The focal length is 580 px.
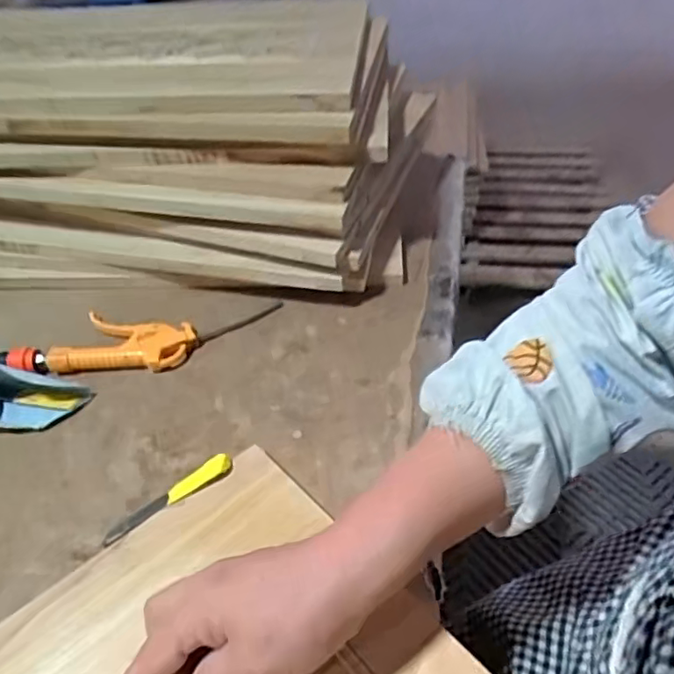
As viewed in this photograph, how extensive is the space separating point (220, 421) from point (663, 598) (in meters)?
0.340

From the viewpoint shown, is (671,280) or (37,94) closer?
(671,280)

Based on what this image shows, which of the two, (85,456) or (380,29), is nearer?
(85,456)

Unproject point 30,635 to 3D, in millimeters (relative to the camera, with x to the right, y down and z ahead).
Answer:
(-190, 185, 360)

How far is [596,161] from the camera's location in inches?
76.44

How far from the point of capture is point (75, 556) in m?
0.418

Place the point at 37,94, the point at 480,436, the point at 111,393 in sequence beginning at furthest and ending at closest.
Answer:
the point at 37,94
the point at 111,393
the point at 480,436

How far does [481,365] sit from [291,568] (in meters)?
0.143

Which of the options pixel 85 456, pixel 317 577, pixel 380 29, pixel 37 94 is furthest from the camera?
pixel 380 29

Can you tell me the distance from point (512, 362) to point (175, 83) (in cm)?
42.8

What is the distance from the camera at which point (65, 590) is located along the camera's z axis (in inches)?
14.98

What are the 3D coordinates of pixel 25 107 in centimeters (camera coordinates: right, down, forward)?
(-30.4, -22.4, 56.7)

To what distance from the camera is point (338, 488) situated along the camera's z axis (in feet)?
1.465

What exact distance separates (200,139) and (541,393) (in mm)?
406

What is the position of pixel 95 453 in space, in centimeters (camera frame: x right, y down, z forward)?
(-20.0, 9.6, 48.1)

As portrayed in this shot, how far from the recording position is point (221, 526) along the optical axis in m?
0.409

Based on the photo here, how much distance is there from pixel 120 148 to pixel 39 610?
1.354 ft

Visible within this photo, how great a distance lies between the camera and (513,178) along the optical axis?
1917 mm

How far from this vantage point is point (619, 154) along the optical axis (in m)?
1.905

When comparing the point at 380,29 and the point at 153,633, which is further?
the point at 380,29

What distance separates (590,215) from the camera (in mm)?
1816

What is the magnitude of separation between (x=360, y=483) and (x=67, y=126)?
44.3cm

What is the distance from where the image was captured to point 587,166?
1942mm
